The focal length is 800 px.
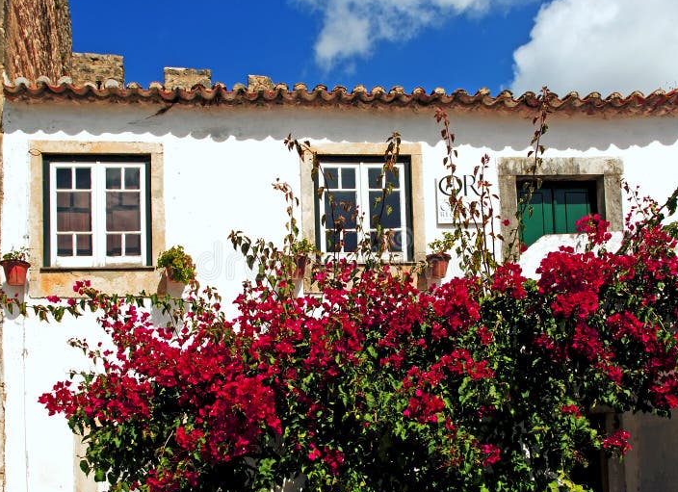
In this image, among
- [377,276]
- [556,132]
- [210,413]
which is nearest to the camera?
[210,413]

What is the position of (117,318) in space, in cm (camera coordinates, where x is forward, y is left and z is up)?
(615, 170, -55)

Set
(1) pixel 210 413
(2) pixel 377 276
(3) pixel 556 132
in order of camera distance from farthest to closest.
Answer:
(3) pixel 556 132, (2) pixel 377 276, (1) pixel 210 413

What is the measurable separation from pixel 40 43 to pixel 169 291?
4023 mm

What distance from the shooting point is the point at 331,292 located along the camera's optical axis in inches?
240

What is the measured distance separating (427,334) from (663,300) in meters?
1.87

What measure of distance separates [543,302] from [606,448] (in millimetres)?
1216

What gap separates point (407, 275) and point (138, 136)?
3.19 metres

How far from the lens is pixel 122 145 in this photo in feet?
25.5

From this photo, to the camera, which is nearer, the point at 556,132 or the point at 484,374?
the point at 484,374

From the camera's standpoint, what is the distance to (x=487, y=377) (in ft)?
19.2

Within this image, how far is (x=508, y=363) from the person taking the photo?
616cm

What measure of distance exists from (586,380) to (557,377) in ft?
0.77

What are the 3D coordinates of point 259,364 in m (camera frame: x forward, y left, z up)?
(5.78, 0.57, -0.86)

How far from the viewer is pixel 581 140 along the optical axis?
8383mm

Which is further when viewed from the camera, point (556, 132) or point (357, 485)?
point (556, 132)

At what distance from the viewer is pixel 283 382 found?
5877 millimetres

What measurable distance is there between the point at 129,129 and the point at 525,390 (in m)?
4.47

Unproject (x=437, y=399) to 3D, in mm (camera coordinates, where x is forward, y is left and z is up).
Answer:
(5599, -692, -1073)

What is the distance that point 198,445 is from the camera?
5.67 metres

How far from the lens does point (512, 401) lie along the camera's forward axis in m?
6.18

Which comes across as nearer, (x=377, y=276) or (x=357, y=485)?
(x=357, y=485)

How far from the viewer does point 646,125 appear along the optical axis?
27.8ft
